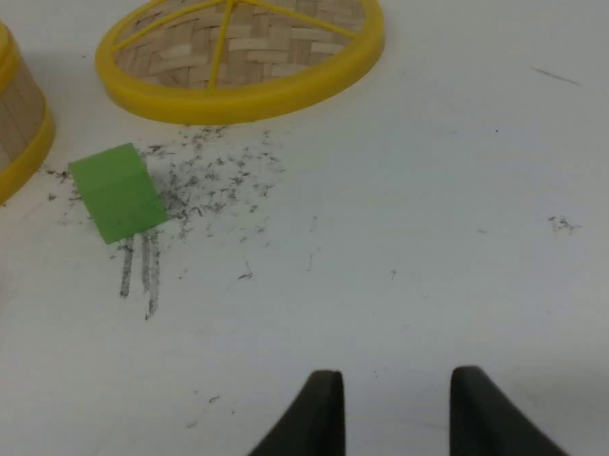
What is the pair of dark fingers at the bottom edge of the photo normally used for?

They are normally used for grasping and holding objects.

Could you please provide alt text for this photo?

A green block and yellow-rimmed woven items rest on a scuffed white surface, with two dark gripper fingers at the bottom edge.

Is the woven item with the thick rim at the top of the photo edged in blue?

No, its rim is yellow.

Would the green cube located at (119, 193) go between two walls 70 millimeters apart? Return JSON.

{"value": true}

